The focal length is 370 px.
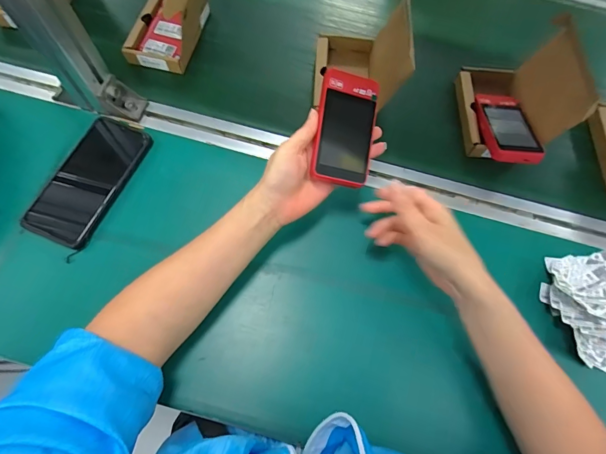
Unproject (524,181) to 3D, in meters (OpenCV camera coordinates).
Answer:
(0.304, -0.063, 0.500)

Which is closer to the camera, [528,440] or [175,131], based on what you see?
[528,440]

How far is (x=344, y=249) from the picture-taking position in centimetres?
44.7

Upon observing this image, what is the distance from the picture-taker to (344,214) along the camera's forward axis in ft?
1.475

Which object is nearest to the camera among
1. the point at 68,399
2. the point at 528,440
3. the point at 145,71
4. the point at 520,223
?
the point at 68,399

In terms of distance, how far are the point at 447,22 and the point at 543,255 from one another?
478mm

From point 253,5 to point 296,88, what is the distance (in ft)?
0.507

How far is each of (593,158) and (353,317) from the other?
1.381ft

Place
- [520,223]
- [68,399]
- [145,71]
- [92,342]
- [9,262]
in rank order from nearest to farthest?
[68,399] < [92,342] < [9,262] < [520,223] < [145,71]

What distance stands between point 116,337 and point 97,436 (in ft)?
0.278

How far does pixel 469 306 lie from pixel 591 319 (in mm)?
164

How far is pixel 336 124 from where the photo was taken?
38.7 cm

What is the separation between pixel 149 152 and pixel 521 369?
1.533 ft

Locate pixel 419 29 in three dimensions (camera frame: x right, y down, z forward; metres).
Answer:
(0.223, -0.378, 0.696)

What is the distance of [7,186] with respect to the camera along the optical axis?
0.441m

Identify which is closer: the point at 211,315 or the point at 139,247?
the point at 211,315

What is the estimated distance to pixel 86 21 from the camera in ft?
1.729

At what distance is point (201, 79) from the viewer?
1.739 feet

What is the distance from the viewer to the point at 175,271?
0.340m

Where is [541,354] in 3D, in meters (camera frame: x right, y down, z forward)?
(0.213, 0.114, 0.324)

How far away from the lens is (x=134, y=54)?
1.675 feet

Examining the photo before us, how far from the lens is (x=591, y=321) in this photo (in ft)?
1.281
